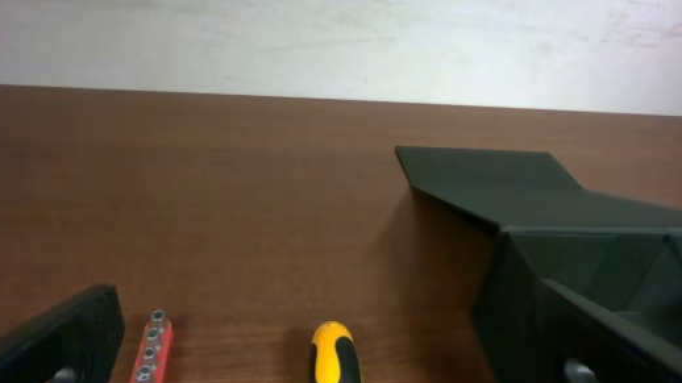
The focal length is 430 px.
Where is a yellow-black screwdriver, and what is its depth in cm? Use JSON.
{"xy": [335, 365], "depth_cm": 23.5}
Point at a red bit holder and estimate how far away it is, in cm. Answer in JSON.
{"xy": [157, 341], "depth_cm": 25.4}
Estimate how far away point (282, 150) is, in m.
0.497
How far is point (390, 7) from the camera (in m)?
0.582
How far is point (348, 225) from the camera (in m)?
0.391
